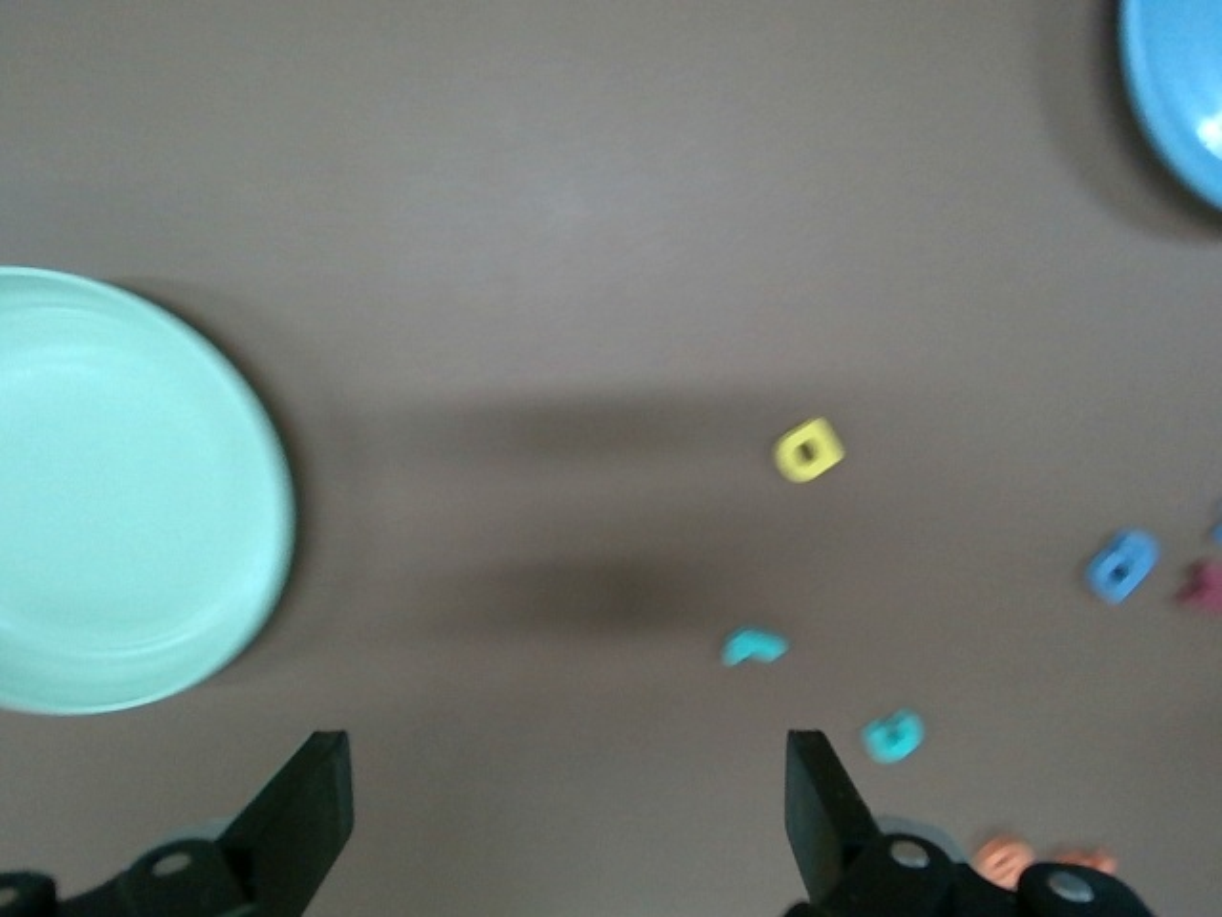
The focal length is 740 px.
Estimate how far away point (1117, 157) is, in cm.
33.9
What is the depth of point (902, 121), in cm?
33.0
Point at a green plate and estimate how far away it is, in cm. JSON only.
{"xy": [146, 486], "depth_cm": 33.9}
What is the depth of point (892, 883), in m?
0.098
